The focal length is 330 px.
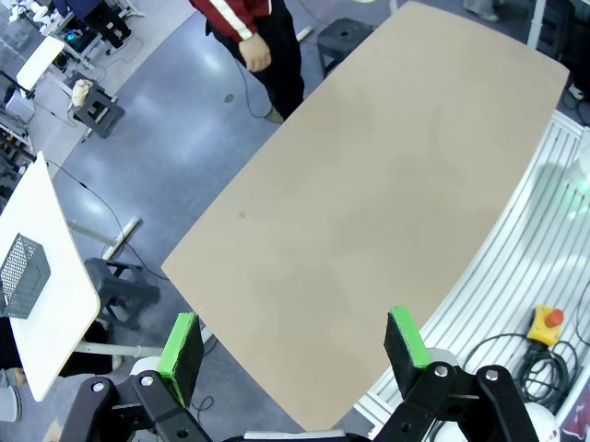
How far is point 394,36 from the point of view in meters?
0.89

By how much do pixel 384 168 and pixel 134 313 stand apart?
1.80m

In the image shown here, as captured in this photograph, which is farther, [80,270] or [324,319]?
[80,270]

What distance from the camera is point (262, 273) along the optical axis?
0.77m

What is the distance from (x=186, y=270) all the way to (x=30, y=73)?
293.7 centimetres

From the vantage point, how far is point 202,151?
220.2 cm

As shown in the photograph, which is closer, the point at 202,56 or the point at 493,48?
the point at 493,48

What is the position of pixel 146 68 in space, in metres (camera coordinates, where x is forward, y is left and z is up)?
(2.962, 1.520, 1.642)

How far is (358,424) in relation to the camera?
4.441 ft

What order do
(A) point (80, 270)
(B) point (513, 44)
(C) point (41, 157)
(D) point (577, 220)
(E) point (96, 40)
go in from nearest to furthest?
(D) point (577, 220) < (B) point (513, 44) < (A) point (80, 270) < (C) point (41, 157) < (E) point (96, 40)

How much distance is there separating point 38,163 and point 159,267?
98.8cm

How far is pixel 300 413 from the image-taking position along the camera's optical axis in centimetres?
63.0

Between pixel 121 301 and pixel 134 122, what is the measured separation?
159.7cm

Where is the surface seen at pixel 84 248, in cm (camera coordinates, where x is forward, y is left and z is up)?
(231.7, 166.9, -16.6)

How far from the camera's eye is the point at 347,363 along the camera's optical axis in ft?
2.10

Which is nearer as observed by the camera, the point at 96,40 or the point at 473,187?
the point at 473,187

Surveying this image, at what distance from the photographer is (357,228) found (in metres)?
0.73

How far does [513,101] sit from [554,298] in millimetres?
516

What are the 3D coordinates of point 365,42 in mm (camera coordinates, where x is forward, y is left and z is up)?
(918, -225, 575)

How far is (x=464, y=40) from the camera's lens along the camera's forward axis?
2.650 ft

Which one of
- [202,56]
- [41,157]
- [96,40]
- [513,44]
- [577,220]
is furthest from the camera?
[96,40]

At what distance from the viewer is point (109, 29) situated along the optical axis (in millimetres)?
3101

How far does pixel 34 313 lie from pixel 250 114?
1763 mm
